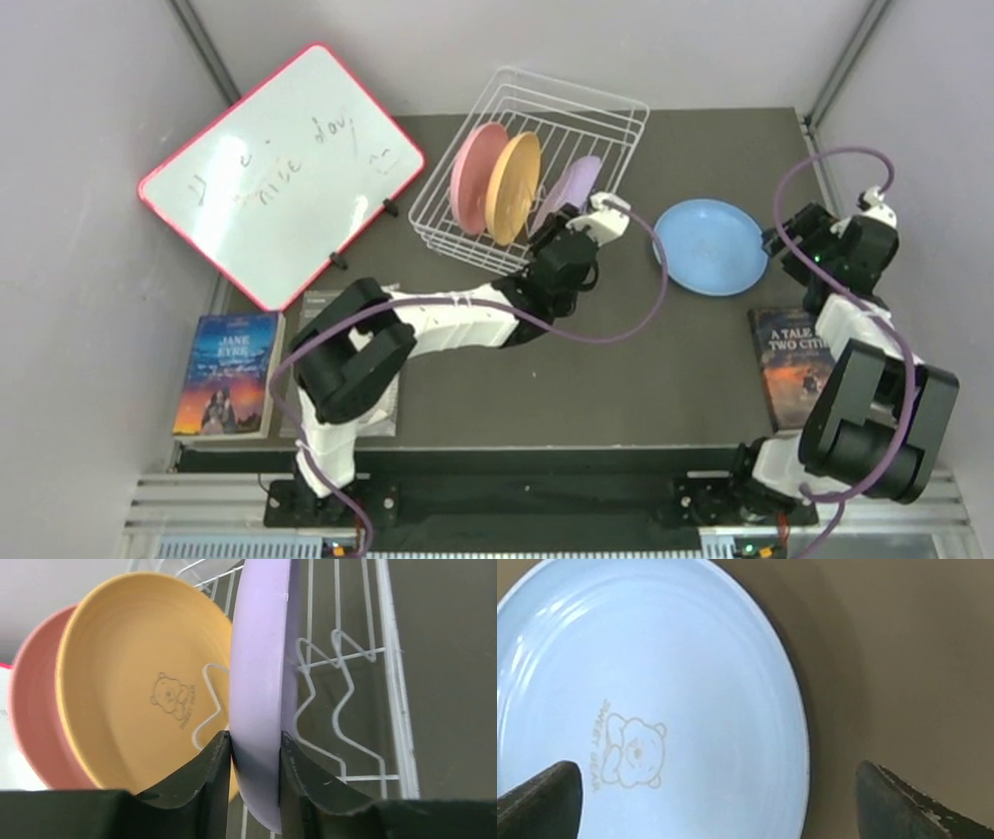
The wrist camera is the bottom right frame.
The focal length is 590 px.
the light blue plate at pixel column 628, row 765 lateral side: Left.
